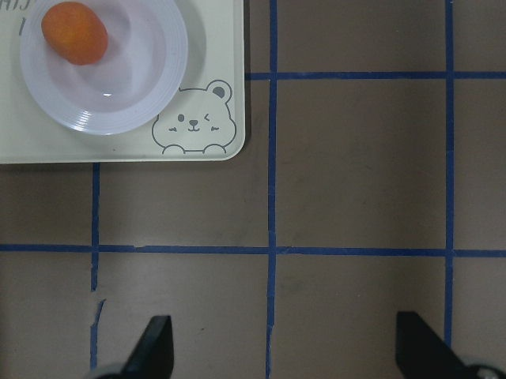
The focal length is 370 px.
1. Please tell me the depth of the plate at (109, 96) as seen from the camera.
504 millimetres
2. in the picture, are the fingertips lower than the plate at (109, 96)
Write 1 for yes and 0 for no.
1
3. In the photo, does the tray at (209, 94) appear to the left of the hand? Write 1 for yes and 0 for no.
1
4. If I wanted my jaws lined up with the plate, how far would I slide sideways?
212 millimetres left
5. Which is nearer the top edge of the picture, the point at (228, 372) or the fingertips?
the fingertips
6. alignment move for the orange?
227 millimetres left and 215 millimetres up
